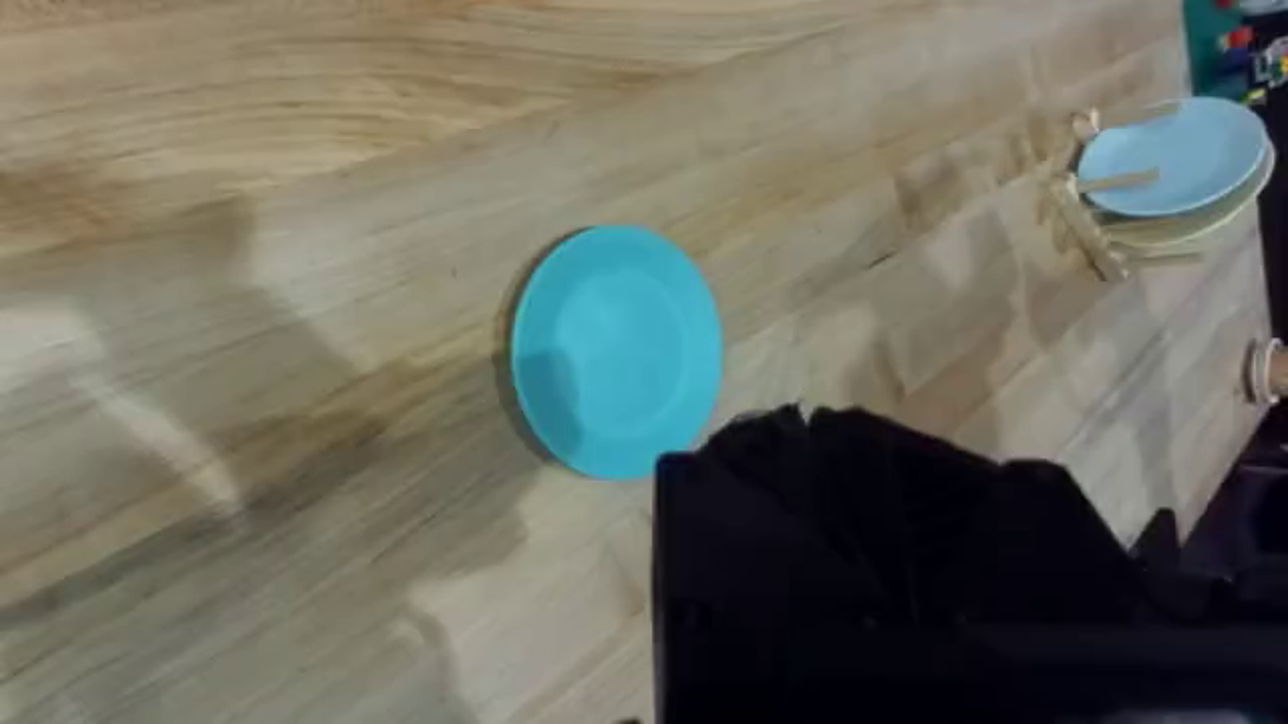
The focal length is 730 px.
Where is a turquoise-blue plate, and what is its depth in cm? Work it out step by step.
Position in the image: (614, 338)
Endpoints: (615, 226), (615, 479)
Size in the image = 479 - 226 = 253 px
Physical size: about 11.6 cm
Distance = focal length * physical size / size in the image = 730 * 11.6 / 253 = 33.5 cm
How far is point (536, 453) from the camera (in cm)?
31.8
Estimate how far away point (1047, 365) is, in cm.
58.7
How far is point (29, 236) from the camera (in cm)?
21.7
